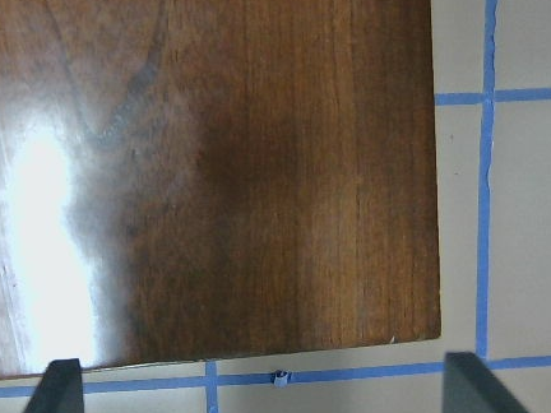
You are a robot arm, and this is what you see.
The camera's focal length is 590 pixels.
1. Before approaching the glossy dark brown wooden box near (158, 102), how far must I move horizontally and vertically to be lined up, in centimetres? A rough figure will do. Answer in a sentence.
Pointing the fingers straight at the glossy dark brown wooden box near (158, 102) calls for a shift of 4 centimeters to the left and 7 centimeters up.
2. How far forward must the end effector still travel before its fingertips come level with the glossy dark brown wooden box near (158, 102), in centimetres? A rough figure will do. Answer in a sentence.
The glossy dark brown wooden box near (158, 102) lies ahead of the gripper tips, along the gripper axis, by 13 centimeters.
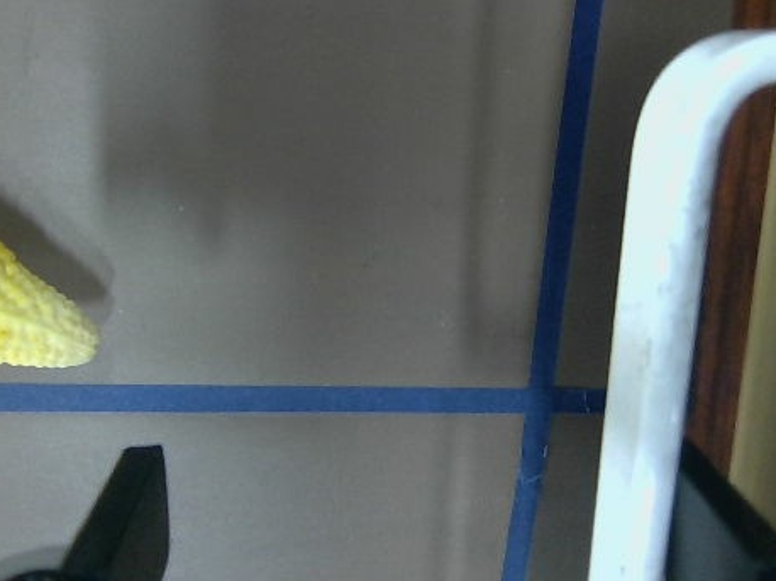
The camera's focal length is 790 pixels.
3. Before approaching the white handle near (648, 278), how far must I move horizontally and vertically to be lined up, in centimetres? A rough figure will do. Answer in a sentence.
Pointing the fingers straight at the white handle near (648, 278) calls for a shift of 4 centimeters to the right and 4 centimeters up.
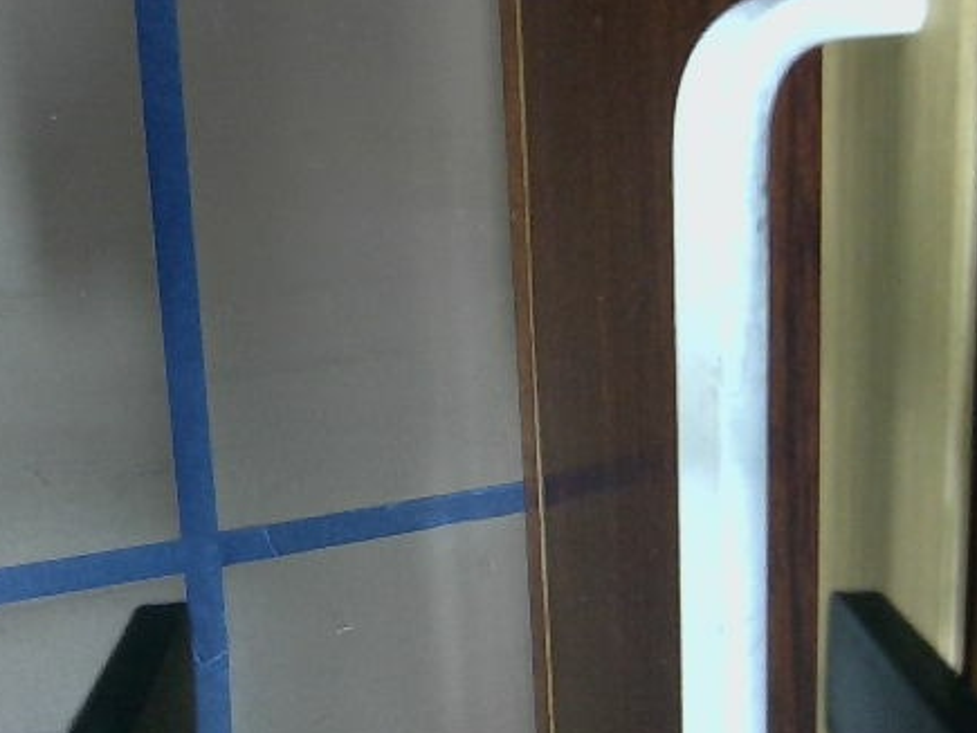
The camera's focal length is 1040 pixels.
4. Before approaching the white bar handle near (719, 381), how far must I move horizontally and vertically to be lined up, in centimetres? A rough figure will do. Answer in a sentence.
Pointing the fingers straight at the white bar handle near (719, 381) calls for a shift of 3 centimeters to the right and 4 centimeters up.
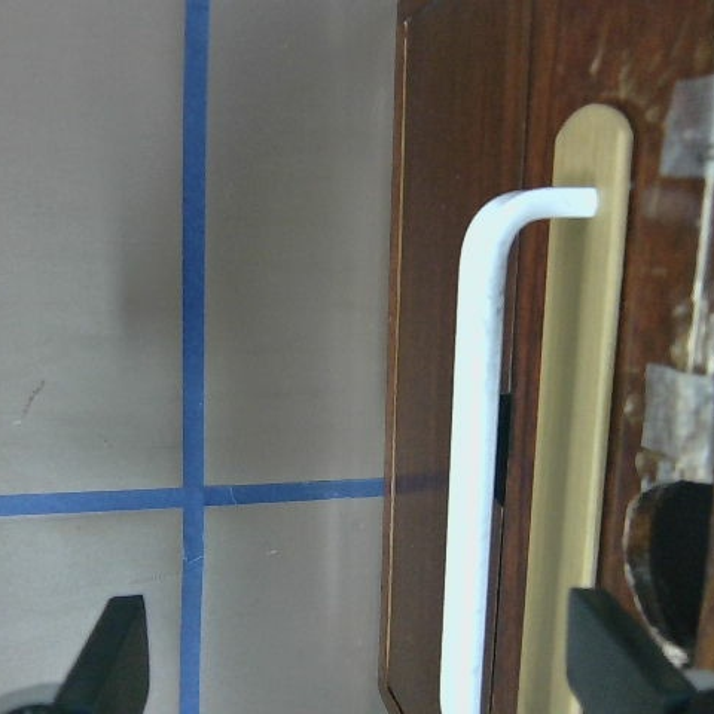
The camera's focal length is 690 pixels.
5. Before approaching the white handle near (481, 446), how far must I move horizontally and vertically to be lined up, in centimetres? A rough figure will do. Answer in a sentence.
Pointing the fingers straight at the white handle near (481, 446) calls for a shift of 3 centimeters to the right and 3 centimeters up.
